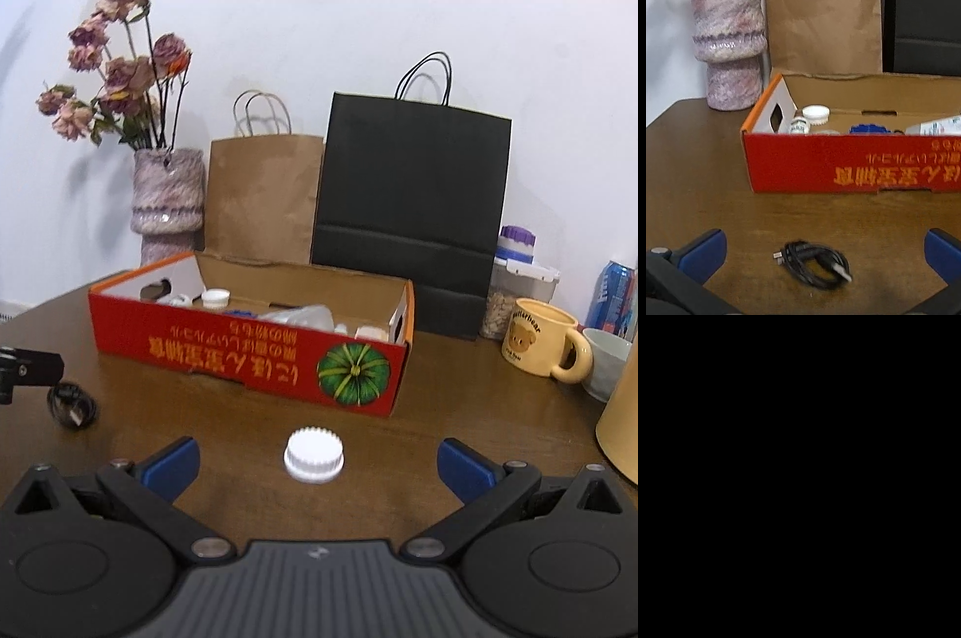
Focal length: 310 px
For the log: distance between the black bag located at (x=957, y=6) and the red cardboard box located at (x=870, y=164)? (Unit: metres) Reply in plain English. The Euclidean distance from the black bag located at (x=957, y=6) to the red cardboard box located at (x=870, y=164) measures 0.344 m.
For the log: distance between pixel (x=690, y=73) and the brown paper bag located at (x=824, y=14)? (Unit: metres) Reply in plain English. The Euclidean distance from pixel (x=690, y=73) to the brown paper bag located at (x=824, y=14) measures 0.327 m.
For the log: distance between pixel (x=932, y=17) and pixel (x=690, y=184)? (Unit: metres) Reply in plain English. The Euclidean distance from pixel (x=932, y=17) to pixel (x=690, y=184) measures 0.440 m.
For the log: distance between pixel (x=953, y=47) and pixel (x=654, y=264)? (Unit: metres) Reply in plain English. The Euclidean distance from pixel (x=953, y=47) to pixel (x=654, y=264) measures 0.528 m.
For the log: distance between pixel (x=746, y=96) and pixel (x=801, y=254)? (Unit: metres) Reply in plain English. The Euclidean distance from pixel (x=746, y=96) to pixel (x=801, y=254) measures 0.384 m.
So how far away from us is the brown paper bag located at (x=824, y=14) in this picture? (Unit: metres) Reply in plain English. The brown paper bag located at (x=824, y=14) is at a depth of 0.502 m.
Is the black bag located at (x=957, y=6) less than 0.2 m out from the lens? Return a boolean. false
